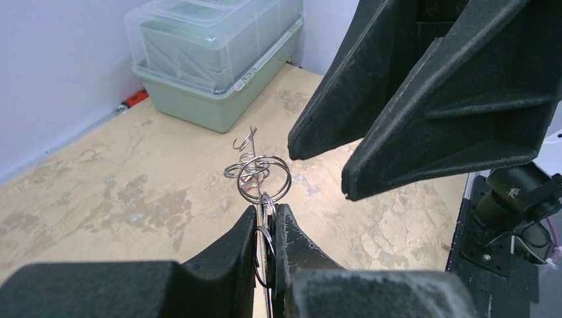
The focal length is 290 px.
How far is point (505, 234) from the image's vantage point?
0.46 metres

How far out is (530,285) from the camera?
1.394 ft

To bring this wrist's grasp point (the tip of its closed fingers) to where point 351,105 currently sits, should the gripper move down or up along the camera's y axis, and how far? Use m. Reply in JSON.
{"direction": "up", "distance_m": 0.049}

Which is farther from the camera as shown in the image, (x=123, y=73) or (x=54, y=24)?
(x=123, y=73)

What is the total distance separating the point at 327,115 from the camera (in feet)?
0.40

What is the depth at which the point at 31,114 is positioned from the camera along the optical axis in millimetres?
521

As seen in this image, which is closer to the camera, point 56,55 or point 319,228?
point 319,228

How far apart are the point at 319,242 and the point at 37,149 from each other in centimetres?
56.8

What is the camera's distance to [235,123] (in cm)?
63.2

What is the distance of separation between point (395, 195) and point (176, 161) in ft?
1.38

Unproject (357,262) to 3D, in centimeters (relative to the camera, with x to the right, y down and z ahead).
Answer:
(11.2, 15.7, 44.2)

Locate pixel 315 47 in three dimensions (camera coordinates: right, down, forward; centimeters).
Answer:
(8.5, -32.5, 81.0)

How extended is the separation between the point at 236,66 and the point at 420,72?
481 millimetres

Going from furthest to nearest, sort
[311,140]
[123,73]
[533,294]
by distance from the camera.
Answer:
[123,73] > [533,294] > [311,140]

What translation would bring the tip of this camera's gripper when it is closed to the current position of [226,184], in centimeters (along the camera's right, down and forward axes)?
(-9.9, 1.8, 37.4)

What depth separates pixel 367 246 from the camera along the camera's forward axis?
0.46 meters

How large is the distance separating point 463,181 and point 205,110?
0.53m

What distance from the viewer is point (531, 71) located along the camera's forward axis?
101 millimetres

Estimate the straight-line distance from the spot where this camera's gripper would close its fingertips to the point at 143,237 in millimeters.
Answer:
378

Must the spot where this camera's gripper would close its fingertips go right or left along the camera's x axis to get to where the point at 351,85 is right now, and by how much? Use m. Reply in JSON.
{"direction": "right", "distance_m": 0.037}

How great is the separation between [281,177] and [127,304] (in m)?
0.51

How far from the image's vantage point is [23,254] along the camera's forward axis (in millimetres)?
415

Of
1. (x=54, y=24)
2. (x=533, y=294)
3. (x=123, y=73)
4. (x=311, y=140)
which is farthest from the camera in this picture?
(x=123, y=73)

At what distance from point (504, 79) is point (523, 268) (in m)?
0.49

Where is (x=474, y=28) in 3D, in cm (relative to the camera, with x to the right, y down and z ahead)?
(5.7, -4.1, 8.6)

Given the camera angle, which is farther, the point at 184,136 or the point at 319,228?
the point at 184,136

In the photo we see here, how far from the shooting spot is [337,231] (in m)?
0.47
